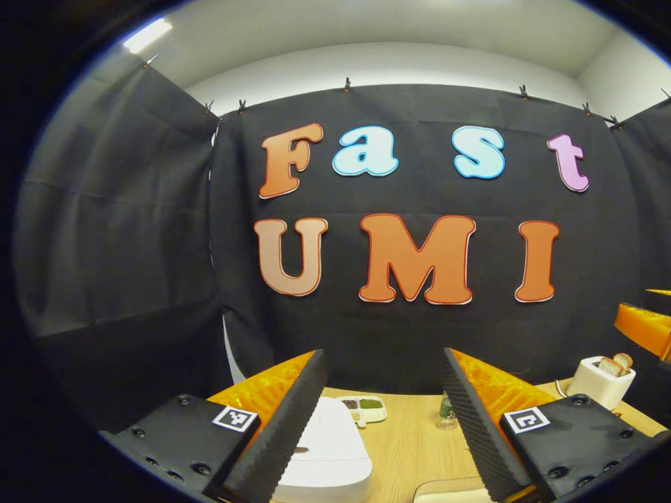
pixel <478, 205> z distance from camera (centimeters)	65
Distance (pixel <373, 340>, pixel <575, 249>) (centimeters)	73
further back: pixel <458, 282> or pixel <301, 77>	pixel <301, 77>
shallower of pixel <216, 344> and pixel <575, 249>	pixel <575, 249>
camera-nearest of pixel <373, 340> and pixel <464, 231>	pixel <464, 231>
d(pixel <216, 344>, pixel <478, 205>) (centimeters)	121
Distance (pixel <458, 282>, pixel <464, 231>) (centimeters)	18
